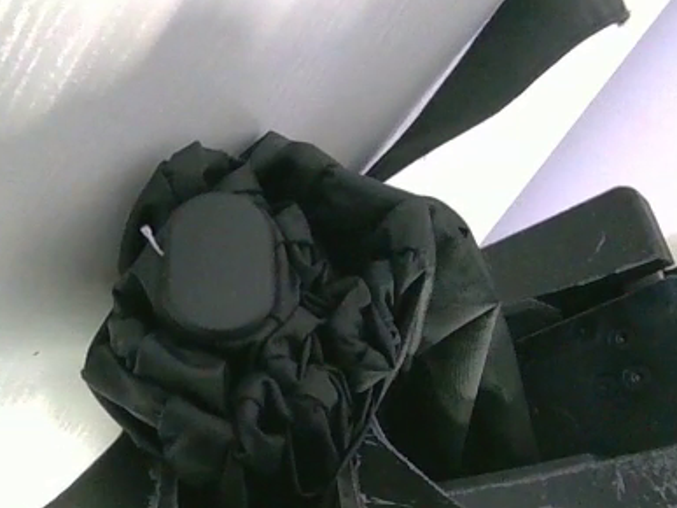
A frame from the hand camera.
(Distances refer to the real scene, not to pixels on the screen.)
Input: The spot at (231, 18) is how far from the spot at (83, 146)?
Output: about 30 millimeters
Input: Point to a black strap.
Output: (529, 28)
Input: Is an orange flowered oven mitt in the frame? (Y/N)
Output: N
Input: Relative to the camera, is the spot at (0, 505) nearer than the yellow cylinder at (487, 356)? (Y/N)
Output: yellow cylinder not found
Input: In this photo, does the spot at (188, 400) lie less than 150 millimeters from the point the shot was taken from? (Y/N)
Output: Y
